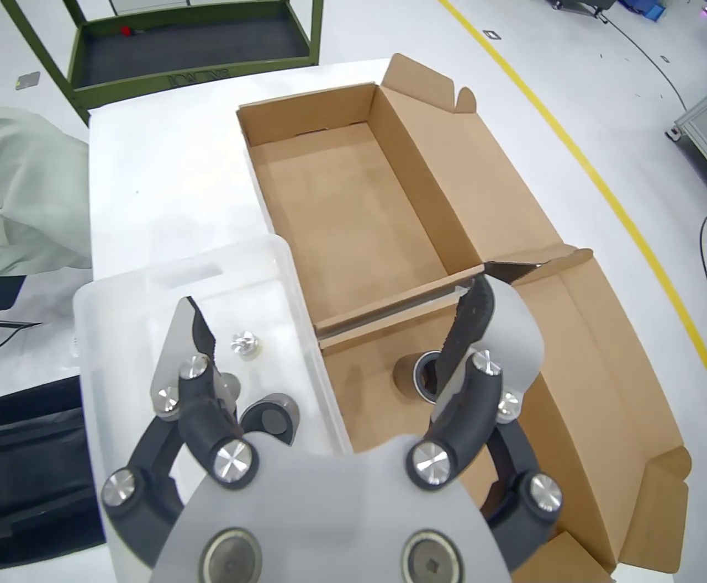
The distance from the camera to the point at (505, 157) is 0.49 metres.
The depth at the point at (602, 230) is 1.25 metres.
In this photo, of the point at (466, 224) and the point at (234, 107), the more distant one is the point at (234, 107).
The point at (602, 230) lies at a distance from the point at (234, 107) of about 1.69 metres.
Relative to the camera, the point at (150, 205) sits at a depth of 0.36 metres.
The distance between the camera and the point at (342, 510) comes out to 0.05 metres.
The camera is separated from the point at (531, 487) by 0.06 metres.
